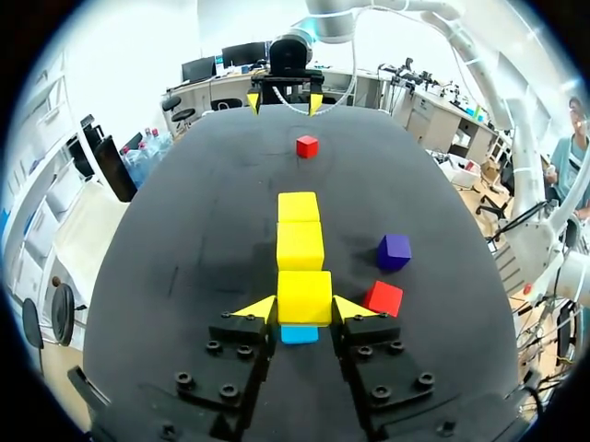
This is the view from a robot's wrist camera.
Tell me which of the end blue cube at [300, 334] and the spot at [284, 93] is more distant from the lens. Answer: spot at [284, 93]
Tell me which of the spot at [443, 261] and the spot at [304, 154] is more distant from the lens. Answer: spot at [304, 154]
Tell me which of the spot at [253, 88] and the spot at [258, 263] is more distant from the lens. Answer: spot at [253, 88]
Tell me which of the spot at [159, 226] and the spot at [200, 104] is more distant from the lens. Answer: spot at [200, 104]
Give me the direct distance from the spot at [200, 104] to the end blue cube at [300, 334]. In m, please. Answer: 3.451
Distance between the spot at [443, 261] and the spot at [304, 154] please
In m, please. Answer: 0.297
